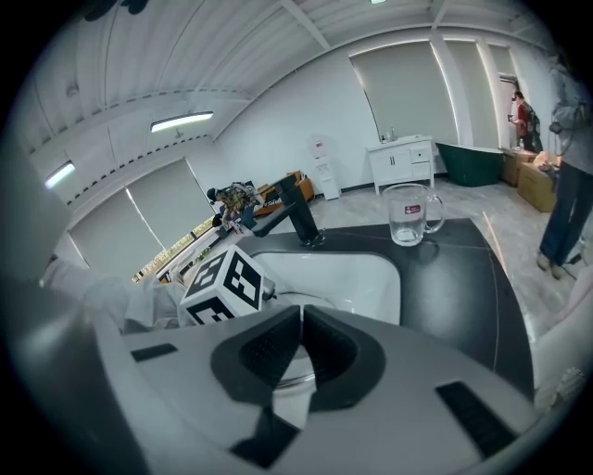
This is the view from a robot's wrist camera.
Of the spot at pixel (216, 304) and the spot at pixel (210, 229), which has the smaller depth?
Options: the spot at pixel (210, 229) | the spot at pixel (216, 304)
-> the spot at pixel (216, 304)
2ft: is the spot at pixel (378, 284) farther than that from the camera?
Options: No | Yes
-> No
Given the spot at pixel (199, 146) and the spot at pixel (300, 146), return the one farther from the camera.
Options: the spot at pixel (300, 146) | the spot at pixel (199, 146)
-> the spot at pixel (199, 146)
